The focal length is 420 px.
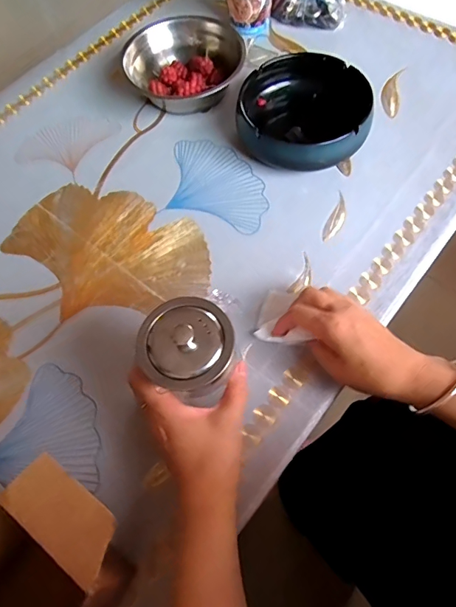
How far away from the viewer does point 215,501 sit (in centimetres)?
31.4

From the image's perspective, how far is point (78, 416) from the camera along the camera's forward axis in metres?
0.413

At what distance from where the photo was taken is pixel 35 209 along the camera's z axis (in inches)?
20.83

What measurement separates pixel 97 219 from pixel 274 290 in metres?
0.235

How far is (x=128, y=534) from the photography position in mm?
365

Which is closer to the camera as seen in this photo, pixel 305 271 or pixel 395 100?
pixel 305 271

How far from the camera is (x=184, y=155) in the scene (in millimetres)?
553

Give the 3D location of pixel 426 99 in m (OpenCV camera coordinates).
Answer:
(0.272, -0.279, 0.578)

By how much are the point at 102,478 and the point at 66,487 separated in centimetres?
11.2

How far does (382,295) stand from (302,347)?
4.15 inches

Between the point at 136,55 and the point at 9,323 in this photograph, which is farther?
the point at 136,55

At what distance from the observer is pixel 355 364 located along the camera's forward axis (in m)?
0.361

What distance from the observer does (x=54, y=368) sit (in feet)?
1.431

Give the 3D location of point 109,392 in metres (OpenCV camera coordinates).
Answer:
(-0.117, 0.088, 0.422)

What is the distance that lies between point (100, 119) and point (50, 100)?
0.092m

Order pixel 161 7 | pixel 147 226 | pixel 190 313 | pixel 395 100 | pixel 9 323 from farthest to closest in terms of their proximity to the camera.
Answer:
pixel 161 7 > pixel 395 100 > pixel 147 226 > pixel 9 323 > pixel 190 313

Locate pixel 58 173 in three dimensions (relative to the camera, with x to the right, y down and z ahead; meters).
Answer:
(-0.220, -0.168, 0.552)

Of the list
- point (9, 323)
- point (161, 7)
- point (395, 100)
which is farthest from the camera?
point (161, 7)

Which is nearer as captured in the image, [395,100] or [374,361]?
[374,361]

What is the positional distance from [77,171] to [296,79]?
31.3 centimetres

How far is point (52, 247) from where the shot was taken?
503mm

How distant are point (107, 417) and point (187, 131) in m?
0.383

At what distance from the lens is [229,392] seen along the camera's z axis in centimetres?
34.6
